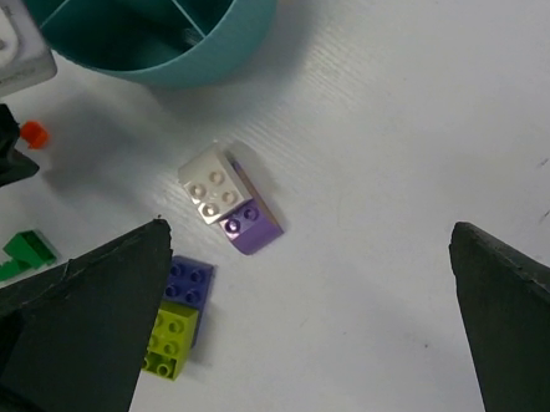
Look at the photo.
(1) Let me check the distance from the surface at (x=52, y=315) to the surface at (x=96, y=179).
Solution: approximately 322 millimeters
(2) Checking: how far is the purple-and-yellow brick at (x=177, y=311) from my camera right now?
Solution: approximately 364 millimeters
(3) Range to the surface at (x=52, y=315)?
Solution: approximately 93 millimeters
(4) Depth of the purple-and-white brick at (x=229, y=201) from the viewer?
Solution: approximately 332 millimeters
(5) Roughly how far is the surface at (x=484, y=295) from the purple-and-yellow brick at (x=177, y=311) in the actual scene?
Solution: approximately 281 millimeters
